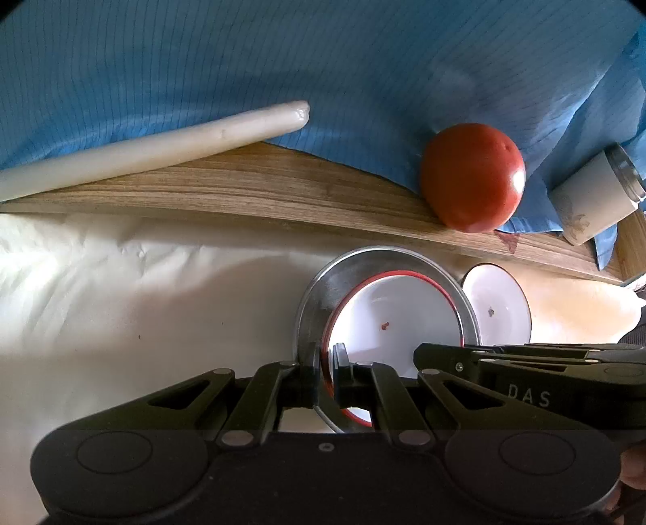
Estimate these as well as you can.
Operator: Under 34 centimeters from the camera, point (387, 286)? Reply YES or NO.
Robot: YES.
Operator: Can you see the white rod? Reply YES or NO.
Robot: YES.
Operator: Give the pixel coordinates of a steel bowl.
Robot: (323, 291)
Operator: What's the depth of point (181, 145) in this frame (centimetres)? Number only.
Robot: 14.0
